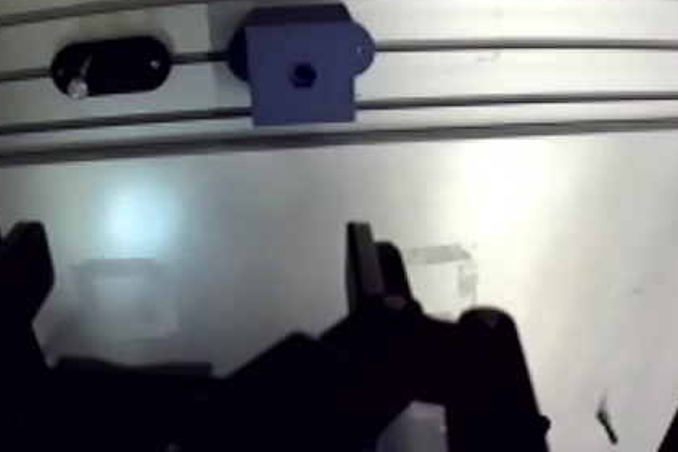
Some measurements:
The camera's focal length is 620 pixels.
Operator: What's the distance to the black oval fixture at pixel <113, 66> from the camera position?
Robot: 482 millimetres
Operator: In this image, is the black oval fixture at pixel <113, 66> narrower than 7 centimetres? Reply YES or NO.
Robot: YES
